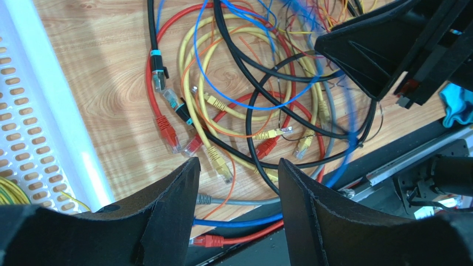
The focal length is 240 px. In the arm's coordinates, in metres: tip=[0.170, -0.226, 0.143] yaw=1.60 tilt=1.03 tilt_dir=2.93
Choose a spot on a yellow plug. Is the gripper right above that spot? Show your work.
Yellow plug: pixel (217, 161)
Spot straight below the gripper: (196, 163)
Gap right in the image ≈ 0.015 m
Gap up in the image ≈ 0.003 m
Image right, in the arm's axes = (cos(yaw), sin(yaw)) = (cos(1.60), sin(1.60)) = (-0.029, 1.000)
Image up, in the arm's axes = (-sin(yaw), cos(yaw)) = (-1.000, -0.029)
Move = gap right × image right + gap up × image up = 0.015 × (-0.029, 1.000) + 0.003 × (-1.000, -0.029) = (-0.003, 0.015) m
Target = tip + move = (0.170, -0.226) + (-0.003, 0.015) = (0.167, -0.211) m
Distance to move = √((-0.003)² + 0.015²) = 0.015 m
Lined up (within 0.02 m)? 0.015 < 0.02, so yes
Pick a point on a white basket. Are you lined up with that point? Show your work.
White basket: pixel (50, 163)
Spot straight below the gripper: (196, 163)
Gap right in the image ≈ -0.138 m
Gap up in the image ≈ 0.000 m
Image right, in the arm's axes = (cos(yaw), sin(yaw)) = (cos(1.60), sin(1.60)) = (-0.029, 1.000)
Image up, in the arm's axes = (-sin(yaw), cos(yaw)) = (-1.000, -0.029)
Move = gap right × image right + gap up × image up = -0.138 × (-0.029, 1.000) + 0.000 × (-1.000, -0.029) = (0.004, -0.138) m
Target = tip + move = (0.170, -0.226) + (0.004, -0.138) = (0.174, -0.364) m
Distance to move = √(0.004² + (-0.138)²) = 0.138 m
Lined up (within 0.02 m)? 0.138 ≥ 0.02, so no
